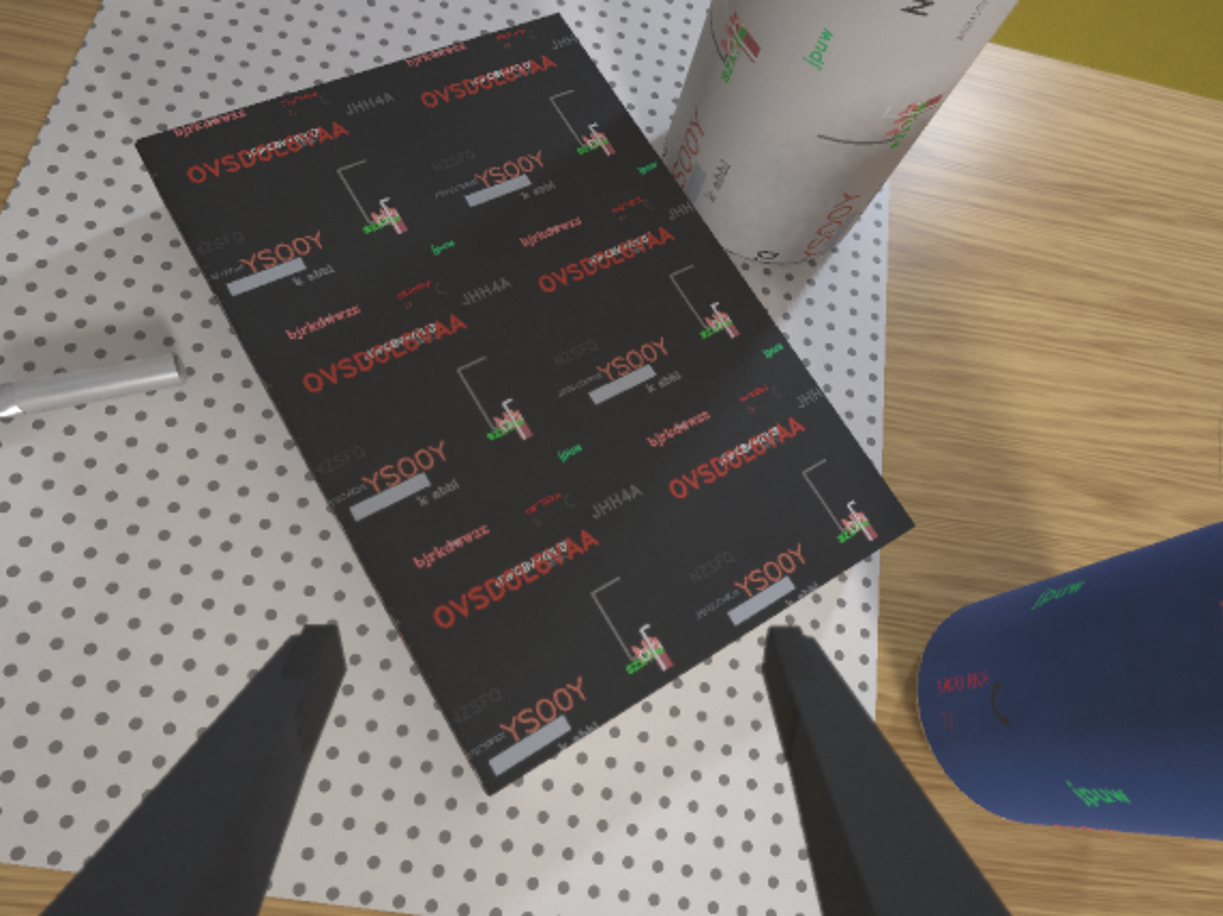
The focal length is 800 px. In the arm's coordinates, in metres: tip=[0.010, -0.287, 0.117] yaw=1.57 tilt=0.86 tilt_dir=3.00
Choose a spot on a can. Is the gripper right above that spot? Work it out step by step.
Can: pixel (1129, 689)
Spot straight below the gripper: (524, 684)
Gap right in the image ≈ 0.118 m
Gap up in the image ≈ -0.004 m
Image right, in the arm's axes = (cos(yaw), sin(yaw)) = (cos(1.57), sin(1.57)) = (0.001, 1.000)
Image up, in the arm's axes = (-sin(yaw), cos(yaw)) = (-1.000, 0.001)
Move = gap right · image right + gap up · image up = 0.118 · (0.001, 1.000) + (-0.004) · (-1.000, 0.001) = (0.004, 0.118) m
Goal = tip + move = (0.010, -0.287) + (0.004, 0.118) = (0.014, -0.169) m
Length of the move = √(0.004² + 0.118²) = 0.118 m
Lined up (within 0.02 m)? 0.118 ≥ 0.02, so no
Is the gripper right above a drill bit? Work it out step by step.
Drill bit: pixel (59, 391)
Spot straight below the gripper: (524, 684)
Gap right in the image ≈ -0.126 m
Gap up in the image ≈ 0.077 m
Image right, in the arm's axes = (cos(yaw), sin(yaw)) = (cos(1.57), sin(1.57)) = (0.001, 1.000)
Image up, in the arm's axes = (-sin(yaw), cos(yaw)) = (-1.000, 0.001)
Move = gap right · image right + gap up · image up = -0.126 · (0.001, 1.000) + 0.077 · (-1.000, 0.001) = (-0.077, -0.126) m
Goal = tip + move = (0.010, -0.287) + (-0.077, -0.126) = (-0.067, -0.413) m
Length of the move = √((-0.077)² + (-0.126)²) = 0.148 m
Lined up (within 0.02 m)? 0.148 ≥ 0.02, so no
